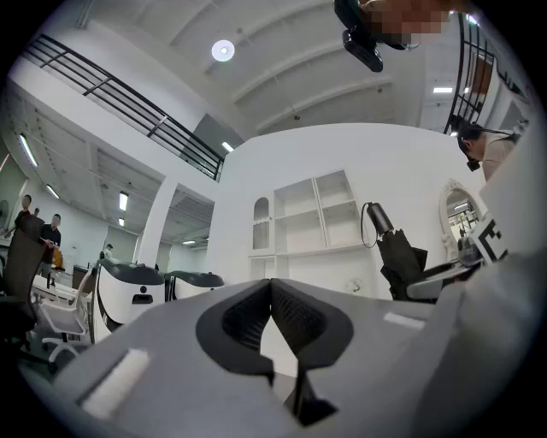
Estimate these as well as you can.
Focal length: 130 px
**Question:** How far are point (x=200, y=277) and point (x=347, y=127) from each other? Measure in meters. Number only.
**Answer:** 2.509

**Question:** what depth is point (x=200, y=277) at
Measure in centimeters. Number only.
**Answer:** 110.4

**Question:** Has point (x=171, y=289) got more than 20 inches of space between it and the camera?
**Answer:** yes

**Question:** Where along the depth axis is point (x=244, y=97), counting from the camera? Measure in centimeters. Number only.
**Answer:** 344.3

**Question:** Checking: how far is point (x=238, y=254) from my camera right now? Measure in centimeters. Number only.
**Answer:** 155.9

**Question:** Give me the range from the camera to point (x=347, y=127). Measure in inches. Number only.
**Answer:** 54.4

